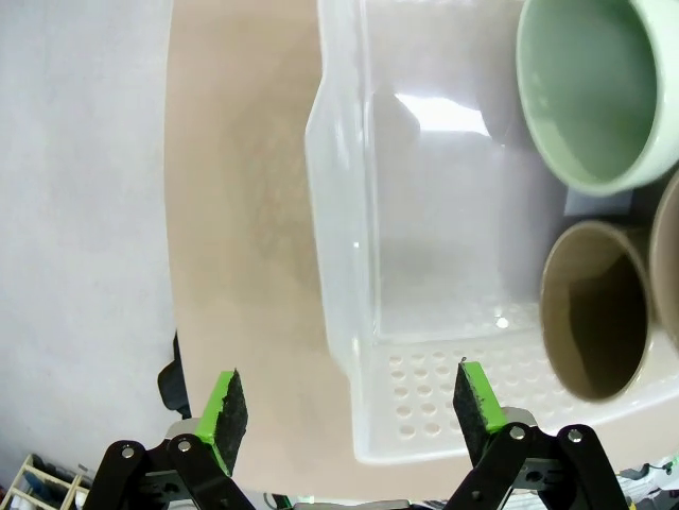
Which is the more faraway one, the spot at pixel (378, 296) or the spot at pixel (58, 346)? -> spot at pixel (58, 346)
In this image, which is closer: the spot at pixel (296, 326) or the mint cup seen at (594, 90)? -> mint cup seen at (594, 90)
which is deeper the spot at pixel (88, 478) or the spot at pixel (418, 351) -> spot at pixel (88, 478)
distance from camera to the spot at pixel (195, 154) (centimetres)? -> 17.0
Say the depth of the spot at pixel (194, 147). Report lengths in centimetres. -> 16.8
